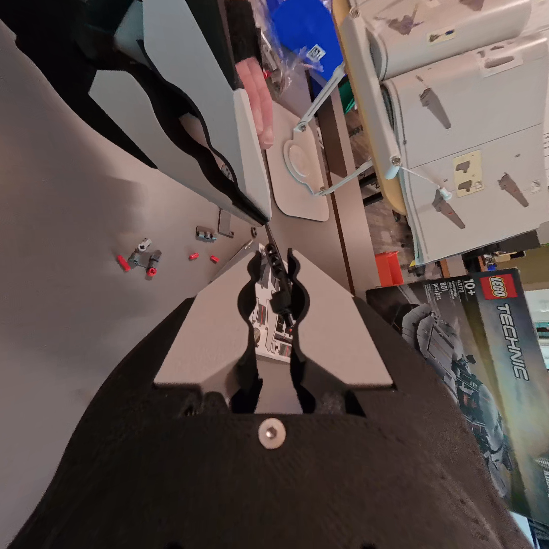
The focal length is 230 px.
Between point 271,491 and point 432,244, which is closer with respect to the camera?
point 271,491

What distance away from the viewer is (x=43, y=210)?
188 millimetres

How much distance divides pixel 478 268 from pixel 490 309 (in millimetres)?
3527

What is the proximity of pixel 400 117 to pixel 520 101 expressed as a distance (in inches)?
6.15

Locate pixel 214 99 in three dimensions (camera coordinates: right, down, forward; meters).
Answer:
(-0.027, -0.078, 0.102)

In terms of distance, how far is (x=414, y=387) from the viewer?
0.062 metres

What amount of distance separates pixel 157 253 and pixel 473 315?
51.8cm

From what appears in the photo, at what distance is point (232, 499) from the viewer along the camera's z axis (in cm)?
4.1

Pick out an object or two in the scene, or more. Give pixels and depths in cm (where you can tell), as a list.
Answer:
- lego box (475, 356): 40.7 cm
- stand (350, 86)
- beam (274, 264): 13.7 cm

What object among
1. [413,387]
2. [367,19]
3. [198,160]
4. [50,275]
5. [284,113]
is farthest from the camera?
[284,113]

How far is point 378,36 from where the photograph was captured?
0.282 metres

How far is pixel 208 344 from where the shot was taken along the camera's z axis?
0.074m

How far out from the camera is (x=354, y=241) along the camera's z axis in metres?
0.577

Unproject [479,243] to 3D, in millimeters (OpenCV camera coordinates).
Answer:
(293, -45, 330)

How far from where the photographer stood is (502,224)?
328mm

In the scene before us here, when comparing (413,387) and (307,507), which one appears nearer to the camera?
(307,507)

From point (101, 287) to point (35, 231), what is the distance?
62mm

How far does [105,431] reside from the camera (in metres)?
0.053
